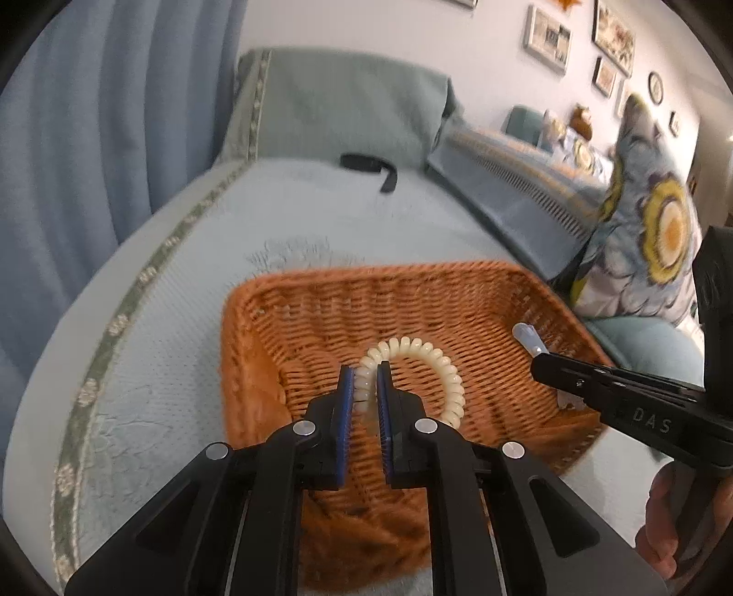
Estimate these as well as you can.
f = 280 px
**Does the orange wicker basket at <256, 330> appear closer to the camera than the black strap at <370, 167> in this picture? Yes or no?**
yes

**Could you work out the distance between the light blue bedspread at <150, 366> and the black strap at <370, 167>? Answer in a sentence.**
The real-world distance between the light blue bedspread at <150, 366> and the black strap at <370, 167> is approximately 82.2 cm.

**Depth of the spot at pixel <259, 417> from the viewer? Answer in a sentence.**
The camera is separated from the spot at pixel <259, 417> by 12.3 cm.

